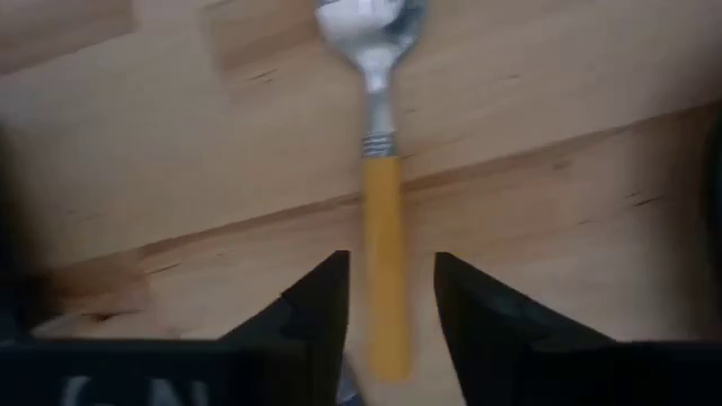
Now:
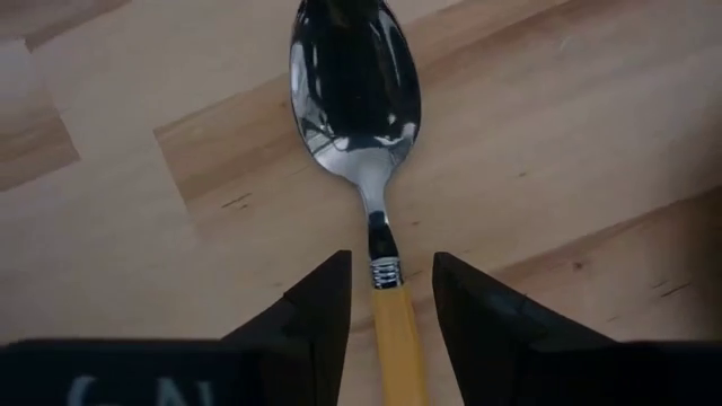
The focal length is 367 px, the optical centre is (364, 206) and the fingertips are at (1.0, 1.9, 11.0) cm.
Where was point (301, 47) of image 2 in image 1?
out of view
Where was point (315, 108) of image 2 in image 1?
out of view
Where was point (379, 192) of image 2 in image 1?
[382, 79]
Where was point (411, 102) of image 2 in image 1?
out of view
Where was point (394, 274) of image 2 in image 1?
[386, 146]
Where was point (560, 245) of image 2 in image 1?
[542, 145]
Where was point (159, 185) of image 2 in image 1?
[200, 58]
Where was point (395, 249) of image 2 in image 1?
[391, 128]
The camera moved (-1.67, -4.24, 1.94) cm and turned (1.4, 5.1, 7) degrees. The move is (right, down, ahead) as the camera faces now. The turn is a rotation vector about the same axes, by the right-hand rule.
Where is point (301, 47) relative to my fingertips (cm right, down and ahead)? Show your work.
Match in image 1: out of view, so can't triangulate
Estimated depth ≈ 11.1 cm
Right of the camera = (x − centre x) × depth ÷ focal length = (301 − 364) × 11.1 ÷ 367 = -1.9 cm
Down from the camera = (y − centre y) × depth ÷ focal length = (47 − 206) × 11.1 ÷ 367 = -4.8 cm
Offset = (right, down, depth) − fingertips = (-1.9, -4.8, 11.1) − (1.0, 1.9, 11.0) = (-2.9, -6.7, 0.1) cm
Would the fingertips close on that exact spot? no
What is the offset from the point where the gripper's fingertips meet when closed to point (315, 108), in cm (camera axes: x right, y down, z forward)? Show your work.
Match in image 1: out of view, so can't triangulate
Estimated depth ≈ 11.4 cm
Right of the camera = (x − centre x) × depth ÷ focal length = (315 − 364) × 11.4 ÷ 367 = -1.5 cm
Down from the camera = (y − centre y) × depth ÷ focal length = (108 − 206) × 11.4 ÷ 367 = -3.0 cm
Offset = (right, down, depth) − fingertips = (-1.5, -3.0, 11.4) − (1.0, 1.9, 11.0) = (-2.5, -4.9, 0.4) cm
Would the fingertips close on that exact spot? no
